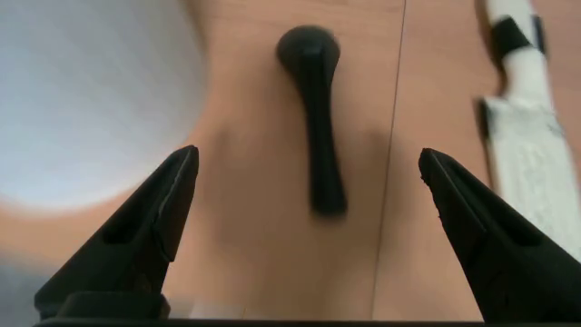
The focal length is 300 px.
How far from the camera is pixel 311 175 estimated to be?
8.19 inches

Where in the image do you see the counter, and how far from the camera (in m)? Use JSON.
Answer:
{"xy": [263, 237], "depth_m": 0.189}

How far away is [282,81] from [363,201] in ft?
0.390

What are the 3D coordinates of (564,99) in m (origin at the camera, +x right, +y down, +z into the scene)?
(0.233, -0.054, 0.248)

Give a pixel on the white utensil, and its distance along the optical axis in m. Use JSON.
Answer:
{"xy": [526, 136], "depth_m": 0.216}

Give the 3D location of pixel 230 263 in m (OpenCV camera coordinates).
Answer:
(-0.036, 0.062, 0.181)

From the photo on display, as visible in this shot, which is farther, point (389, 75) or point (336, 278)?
point (389, 75)

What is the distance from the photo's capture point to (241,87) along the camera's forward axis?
0.243m

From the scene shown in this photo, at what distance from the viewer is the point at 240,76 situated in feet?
0.814

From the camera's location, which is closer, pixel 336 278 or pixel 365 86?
pixel 336 278

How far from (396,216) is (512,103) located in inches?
5.23

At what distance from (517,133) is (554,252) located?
0.597 ft

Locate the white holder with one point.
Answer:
[91, 100]

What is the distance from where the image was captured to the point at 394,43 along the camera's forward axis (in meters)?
0.274

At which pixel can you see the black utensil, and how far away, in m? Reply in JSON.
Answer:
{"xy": [312, 118], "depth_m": 0.220}

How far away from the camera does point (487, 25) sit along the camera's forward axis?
275mm

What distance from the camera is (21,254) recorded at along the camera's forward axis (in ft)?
0.601

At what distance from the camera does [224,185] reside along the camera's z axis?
0.670 feet

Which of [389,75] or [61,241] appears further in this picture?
[389,75]

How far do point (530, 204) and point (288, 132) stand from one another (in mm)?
177

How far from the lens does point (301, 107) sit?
0.775 ft
